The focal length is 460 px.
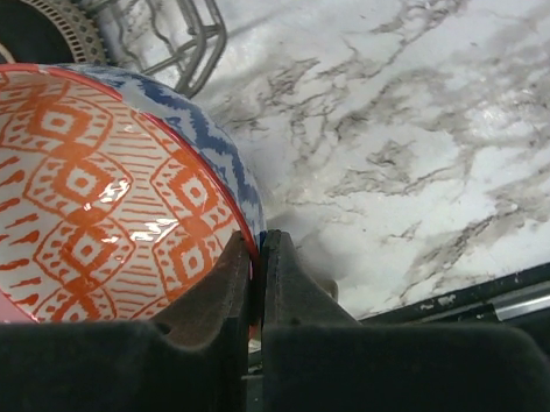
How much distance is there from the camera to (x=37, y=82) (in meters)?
0.139

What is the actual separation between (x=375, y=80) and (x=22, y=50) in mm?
233

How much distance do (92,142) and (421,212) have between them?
24.8 cm

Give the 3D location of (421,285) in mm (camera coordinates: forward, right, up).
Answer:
(366, 117, -64)

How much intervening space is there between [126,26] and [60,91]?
210mm

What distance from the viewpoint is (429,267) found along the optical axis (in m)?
0.358

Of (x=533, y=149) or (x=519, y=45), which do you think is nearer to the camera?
(x=519, y=45)

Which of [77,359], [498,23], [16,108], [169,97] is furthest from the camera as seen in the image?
[498,23]

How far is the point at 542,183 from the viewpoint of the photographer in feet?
1.031

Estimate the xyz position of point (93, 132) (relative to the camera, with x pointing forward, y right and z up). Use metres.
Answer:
(0.170, -0.068, 0.028)

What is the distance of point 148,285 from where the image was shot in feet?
0.630

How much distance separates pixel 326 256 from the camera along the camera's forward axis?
37.4cm

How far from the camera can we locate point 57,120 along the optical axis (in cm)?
16.2

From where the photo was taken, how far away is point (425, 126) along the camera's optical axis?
0.316 metres

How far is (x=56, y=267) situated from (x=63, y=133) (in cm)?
5.5

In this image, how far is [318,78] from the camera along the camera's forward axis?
0.319 m

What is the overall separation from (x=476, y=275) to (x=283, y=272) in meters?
0.295

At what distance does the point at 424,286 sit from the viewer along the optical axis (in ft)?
1.201

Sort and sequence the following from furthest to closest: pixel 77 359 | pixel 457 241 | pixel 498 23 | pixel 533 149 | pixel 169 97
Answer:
pixel 457 241 → pixel 533 149 → pixel 498 23 → pixel 169 97 → pixel 77 359

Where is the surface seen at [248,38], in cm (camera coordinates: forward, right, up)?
(31.8, -1.9, 11.9)

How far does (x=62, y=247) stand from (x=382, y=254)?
0.807ft

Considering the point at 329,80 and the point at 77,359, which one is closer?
the point at 77,359
